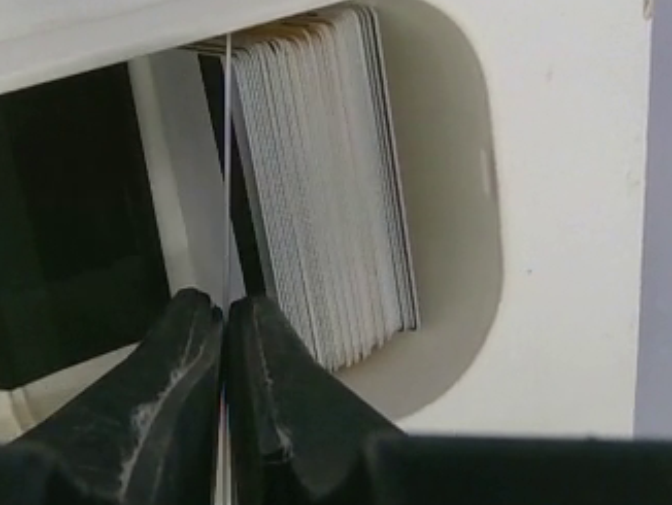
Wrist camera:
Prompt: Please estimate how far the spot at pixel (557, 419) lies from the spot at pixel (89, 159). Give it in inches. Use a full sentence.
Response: The actual distance between the spot at pixel (557, 419) and the spot at pixel (89, 159) is close to 9 inches.

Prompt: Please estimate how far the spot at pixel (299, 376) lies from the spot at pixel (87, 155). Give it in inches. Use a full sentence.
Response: The actual distance between the spot at pixel (299, 376) and the spot at pixel (87, 155) is close to 5 inches.

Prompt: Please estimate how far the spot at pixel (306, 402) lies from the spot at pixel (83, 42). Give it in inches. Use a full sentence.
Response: The actual distance between the spot at pixel (306, 402) and the spot at pixel (83, 42) is close to 6 inches.

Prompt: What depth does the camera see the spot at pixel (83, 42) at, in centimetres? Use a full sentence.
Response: The camera is separated from the spot at pixel (83, 42) by 19 centimetres.

